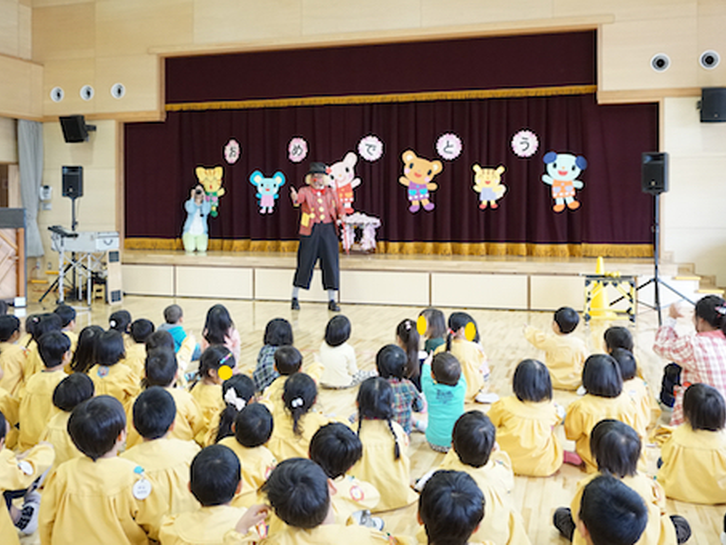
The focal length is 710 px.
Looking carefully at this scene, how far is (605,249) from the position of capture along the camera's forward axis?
8.87 m

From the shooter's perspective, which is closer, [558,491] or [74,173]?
[558,491]

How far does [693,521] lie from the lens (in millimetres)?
2601

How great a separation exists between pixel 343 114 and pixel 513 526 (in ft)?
26.8

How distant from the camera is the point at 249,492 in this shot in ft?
7.38

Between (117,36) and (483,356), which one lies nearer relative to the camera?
(483,356)

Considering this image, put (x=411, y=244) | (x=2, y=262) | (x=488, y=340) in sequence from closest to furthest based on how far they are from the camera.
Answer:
1. (x=488, y=340)
2. (x=2, y=262)
3. (x=411, y=244)

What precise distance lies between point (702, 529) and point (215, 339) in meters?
2.48

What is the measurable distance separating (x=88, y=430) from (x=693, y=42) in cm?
806

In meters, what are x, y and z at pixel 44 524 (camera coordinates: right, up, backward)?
(-0.94, -0.75, -2.07)

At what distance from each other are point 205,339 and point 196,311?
3778mm

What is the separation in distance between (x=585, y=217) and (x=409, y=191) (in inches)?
89.6

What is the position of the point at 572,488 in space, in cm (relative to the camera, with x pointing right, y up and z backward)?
(86, -88, -295)

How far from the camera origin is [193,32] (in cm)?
944

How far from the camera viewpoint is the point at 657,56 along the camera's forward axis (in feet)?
26.8

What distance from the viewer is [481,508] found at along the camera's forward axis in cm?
169

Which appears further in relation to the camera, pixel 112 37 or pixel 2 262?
pixel 112 37

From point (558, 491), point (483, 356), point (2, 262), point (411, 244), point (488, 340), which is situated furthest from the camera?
point (411, 244)

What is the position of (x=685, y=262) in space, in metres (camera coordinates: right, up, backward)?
(3.68, 0.12, -8.29)

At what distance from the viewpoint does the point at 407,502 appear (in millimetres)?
2691

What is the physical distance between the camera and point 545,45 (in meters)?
8.59

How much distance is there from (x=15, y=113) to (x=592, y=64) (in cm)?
759

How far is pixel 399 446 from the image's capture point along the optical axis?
269 centimetres
